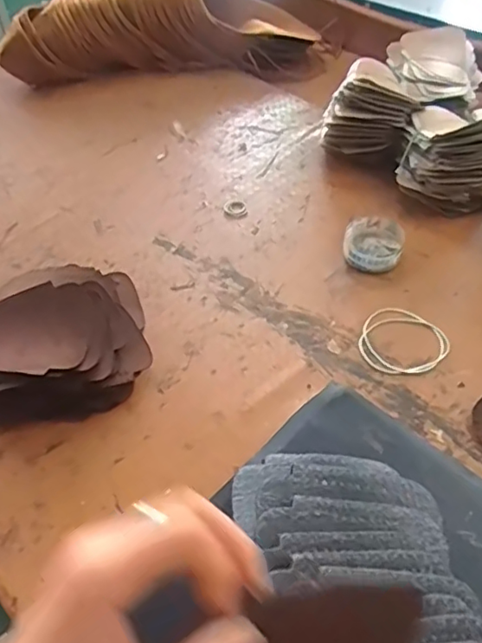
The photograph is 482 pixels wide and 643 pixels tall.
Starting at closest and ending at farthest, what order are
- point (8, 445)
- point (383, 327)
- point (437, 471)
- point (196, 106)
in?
point (437, 471) < point (8, 445) < point (383, 327) < point (196, 106)

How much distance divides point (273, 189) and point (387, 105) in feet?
0.56

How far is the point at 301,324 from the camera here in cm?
57.2

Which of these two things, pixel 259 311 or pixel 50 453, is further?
pixel 259 311

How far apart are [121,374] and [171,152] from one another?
38.7 cm

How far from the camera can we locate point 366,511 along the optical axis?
1.266 feet

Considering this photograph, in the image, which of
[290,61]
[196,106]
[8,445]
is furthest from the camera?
[290,61]

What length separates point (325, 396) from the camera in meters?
0.49

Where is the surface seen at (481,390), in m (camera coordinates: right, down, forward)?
(0.218, 0.063, 0.511)

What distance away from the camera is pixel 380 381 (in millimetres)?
522

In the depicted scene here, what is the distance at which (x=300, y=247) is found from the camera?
65.0 cm

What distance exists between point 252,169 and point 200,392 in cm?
35.9

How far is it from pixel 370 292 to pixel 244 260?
0.473 feet

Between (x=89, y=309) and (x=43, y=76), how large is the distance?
568mm

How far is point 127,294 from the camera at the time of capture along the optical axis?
23.52 inches

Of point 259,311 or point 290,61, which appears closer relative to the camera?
point 259,311

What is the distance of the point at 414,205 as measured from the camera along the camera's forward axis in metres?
0.68

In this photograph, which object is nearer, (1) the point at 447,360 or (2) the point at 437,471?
(2) the point at 437,471

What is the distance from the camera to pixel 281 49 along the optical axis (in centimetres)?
96.4

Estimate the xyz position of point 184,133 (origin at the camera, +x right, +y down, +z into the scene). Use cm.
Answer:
(-8.1, -27.0, 81.3)

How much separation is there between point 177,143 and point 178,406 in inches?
17.00

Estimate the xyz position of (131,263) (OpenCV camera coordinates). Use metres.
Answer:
(-0.122, -0.064, 0.630)

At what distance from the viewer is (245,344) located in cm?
55.7
